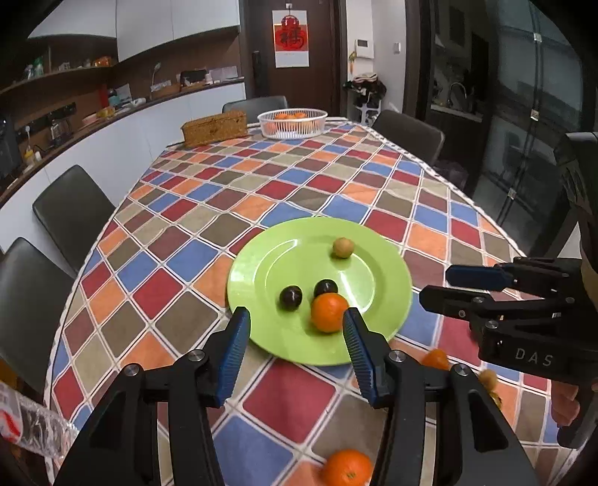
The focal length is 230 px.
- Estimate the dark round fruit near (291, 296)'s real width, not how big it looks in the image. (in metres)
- Something like 0.024 metres.
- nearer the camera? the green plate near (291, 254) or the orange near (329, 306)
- That's the orange.
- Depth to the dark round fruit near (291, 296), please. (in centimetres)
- Close to 24.0 centimetres.
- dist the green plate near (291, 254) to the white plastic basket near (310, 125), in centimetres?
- Around 61.0 centimetres, point to point.
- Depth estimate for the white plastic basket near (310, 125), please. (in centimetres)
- Its depth is about 72.0 centimetres.
